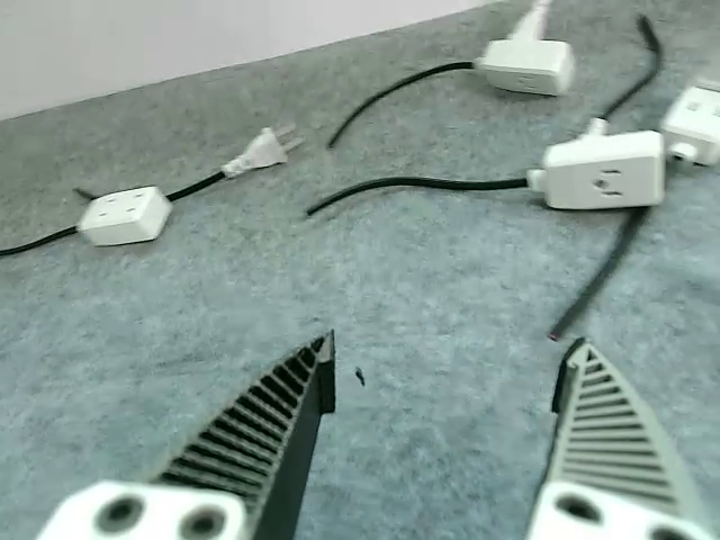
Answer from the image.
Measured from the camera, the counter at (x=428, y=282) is 23.5 centimetres away.
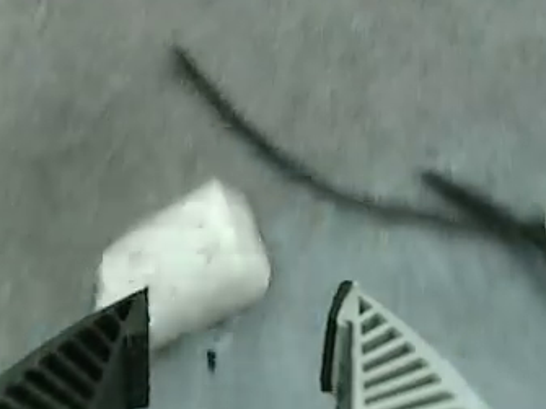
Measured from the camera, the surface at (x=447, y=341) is 19.3 centimetres away.
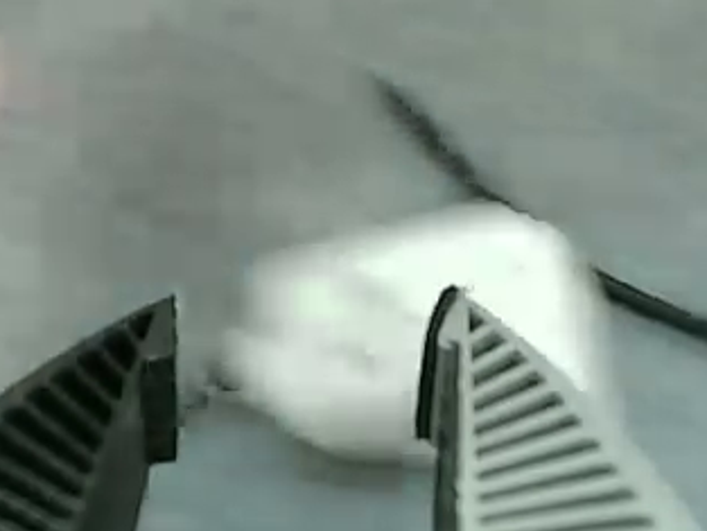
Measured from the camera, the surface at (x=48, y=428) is 10.5 centimetres away.
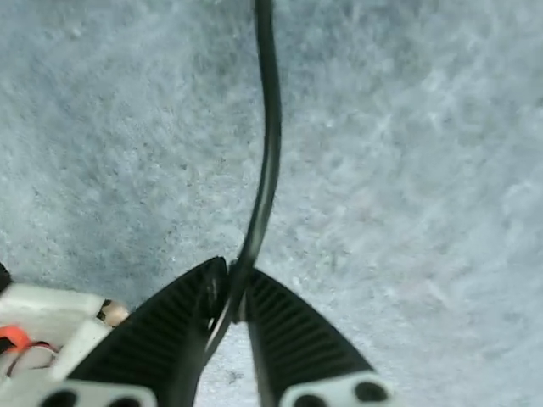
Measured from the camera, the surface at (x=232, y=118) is 16.2 centimetres away.
